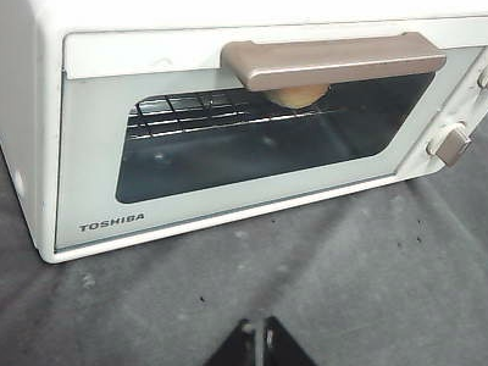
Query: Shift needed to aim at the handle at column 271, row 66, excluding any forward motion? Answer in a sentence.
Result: Depth aside, aligning with the handle needs a move of 5mm to the right and 40mm up.
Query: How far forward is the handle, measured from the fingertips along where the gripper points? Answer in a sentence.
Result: To be level with the handle, the gripper must still advance 156mm.
